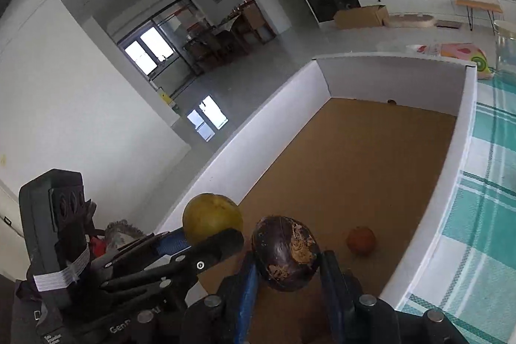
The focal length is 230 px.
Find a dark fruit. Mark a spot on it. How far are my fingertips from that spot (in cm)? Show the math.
Where the fingertips would meet: pixel (290, 262), depth ≈ 12.9 cm
Dark fruit: pixel (285, 253), depth ≈ 10.5 cm
Forward = object depth − fingertip depth = 10.5 − 12.9 = -2.4 cm
Right of the fingertips ≈ -0.3 cm
Down from the fingertips ≈ -1.1 cm
Straight-line distance = √(forward² + right² + down²) = √((-2.4)² + (-0.3)² + (-1.1)²) = 2.7 cm
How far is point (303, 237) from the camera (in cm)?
11.4
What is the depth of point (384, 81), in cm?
32.6
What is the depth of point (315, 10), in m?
2.38
